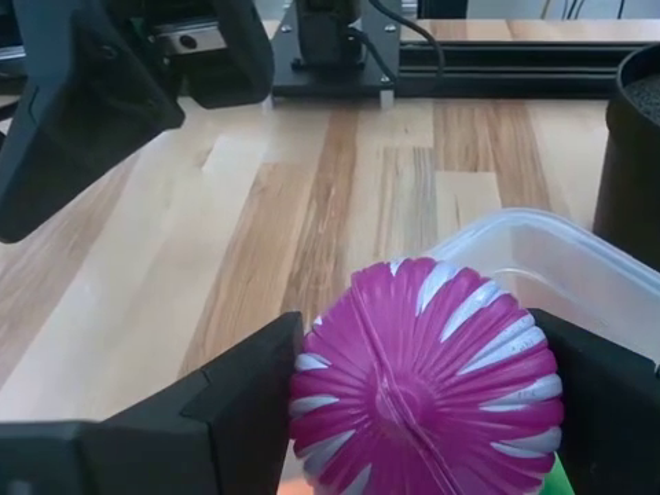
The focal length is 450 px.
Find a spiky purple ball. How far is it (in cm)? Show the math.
Position in the image: (425, 378)
Edge pixels: (293, 376), (558, 376)
Apparent size = 558 − 293 = 265 px
Real size ≈ 4.9 cm
Depth = focal length × real size / apparent size = 450 × 4.9 / 265 = 8.3 cm
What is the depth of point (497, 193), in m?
0.308
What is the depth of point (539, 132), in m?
0.355
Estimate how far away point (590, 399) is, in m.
0.077
